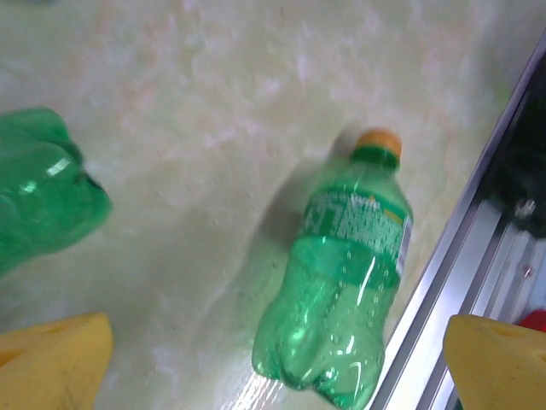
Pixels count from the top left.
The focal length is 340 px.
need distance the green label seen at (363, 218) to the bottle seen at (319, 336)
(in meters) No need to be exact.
0.06 meters
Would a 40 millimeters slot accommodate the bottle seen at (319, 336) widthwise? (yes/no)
no
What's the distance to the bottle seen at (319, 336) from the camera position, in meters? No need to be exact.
0.15 meters
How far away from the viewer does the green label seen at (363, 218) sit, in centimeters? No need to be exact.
17 centimeters
